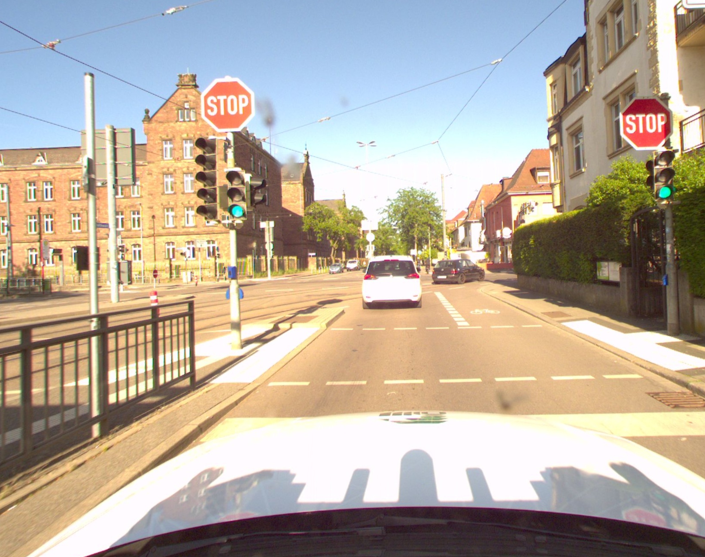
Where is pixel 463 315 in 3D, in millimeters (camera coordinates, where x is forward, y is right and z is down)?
(10491, 2900, 952)

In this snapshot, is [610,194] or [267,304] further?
[267,304]

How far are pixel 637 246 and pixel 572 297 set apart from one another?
3422 millimetres

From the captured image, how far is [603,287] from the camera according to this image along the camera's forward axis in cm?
942

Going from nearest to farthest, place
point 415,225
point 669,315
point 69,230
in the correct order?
point 669,315 < point 69,230 < point 415,225

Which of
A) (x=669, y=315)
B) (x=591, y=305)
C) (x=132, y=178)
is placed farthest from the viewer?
(x=132, y=178)

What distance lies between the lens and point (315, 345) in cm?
771

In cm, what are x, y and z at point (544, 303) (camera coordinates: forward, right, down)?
(1122, 547, 72)

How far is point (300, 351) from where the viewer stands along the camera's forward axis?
7.12 metres

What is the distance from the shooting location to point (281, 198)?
6759cm

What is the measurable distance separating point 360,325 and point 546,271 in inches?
290

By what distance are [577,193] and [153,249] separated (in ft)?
149

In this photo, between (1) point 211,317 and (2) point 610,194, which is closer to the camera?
(2) point 610,194

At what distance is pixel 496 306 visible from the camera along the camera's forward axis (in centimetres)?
1216

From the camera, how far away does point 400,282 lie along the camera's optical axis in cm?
1195

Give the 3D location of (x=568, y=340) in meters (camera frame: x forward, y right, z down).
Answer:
(6.99, 3.84, 1.09)

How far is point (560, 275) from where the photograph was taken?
12.1 m

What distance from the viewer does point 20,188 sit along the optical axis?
2096 inches

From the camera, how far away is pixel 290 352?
23.1ft

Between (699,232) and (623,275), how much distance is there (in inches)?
110

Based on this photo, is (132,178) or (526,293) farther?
(132,178)

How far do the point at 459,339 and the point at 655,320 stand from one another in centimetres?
413

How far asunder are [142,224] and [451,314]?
160 feet
